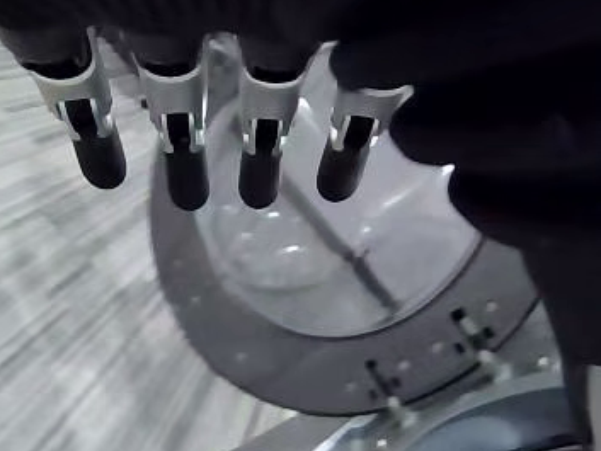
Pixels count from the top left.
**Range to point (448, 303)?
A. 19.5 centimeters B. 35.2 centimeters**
B.

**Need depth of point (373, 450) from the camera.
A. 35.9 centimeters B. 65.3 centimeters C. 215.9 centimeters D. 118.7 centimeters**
A.

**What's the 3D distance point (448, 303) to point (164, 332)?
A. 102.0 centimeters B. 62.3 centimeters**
B.

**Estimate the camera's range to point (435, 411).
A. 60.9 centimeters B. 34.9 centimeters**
B.

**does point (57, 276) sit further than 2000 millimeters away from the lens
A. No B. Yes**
A.

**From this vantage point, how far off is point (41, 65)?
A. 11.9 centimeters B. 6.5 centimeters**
A.

